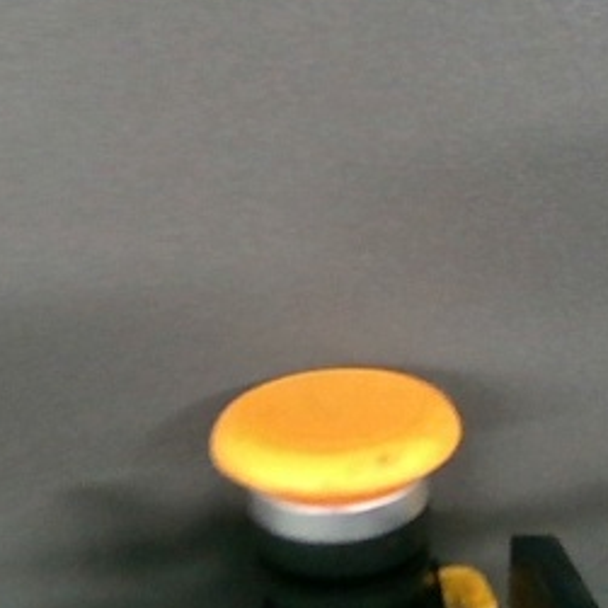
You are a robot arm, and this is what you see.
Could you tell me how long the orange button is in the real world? 3.9 centimetres
